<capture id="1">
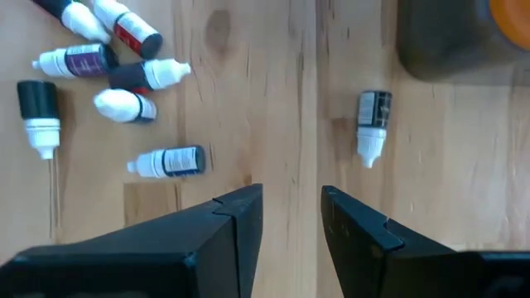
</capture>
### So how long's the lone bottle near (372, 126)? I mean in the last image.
roughly 4.9 cm

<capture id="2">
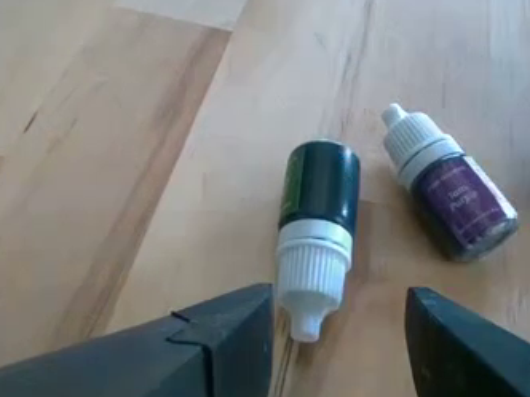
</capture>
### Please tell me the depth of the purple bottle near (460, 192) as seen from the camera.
roughly 13.0 cm

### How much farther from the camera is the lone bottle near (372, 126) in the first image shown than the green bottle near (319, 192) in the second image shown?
4.1 cm

